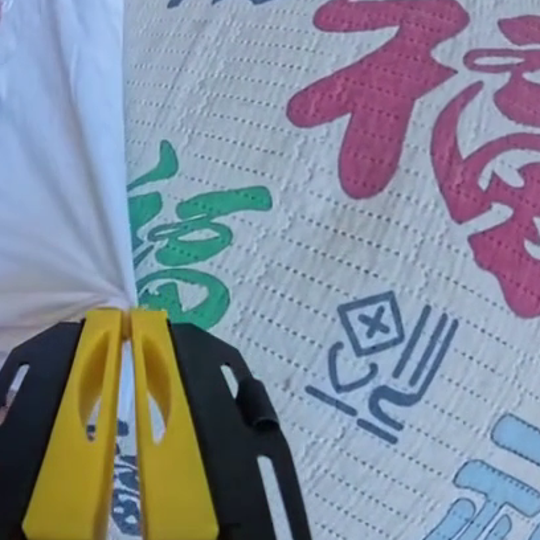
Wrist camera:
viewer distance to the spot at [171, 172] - 0.201 m
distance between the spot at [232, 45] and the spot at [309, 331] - 0.167 m
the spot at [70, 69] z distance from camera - 0.221 m
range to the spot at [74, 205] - 0.209 m
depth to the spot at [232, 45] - 0.209 m
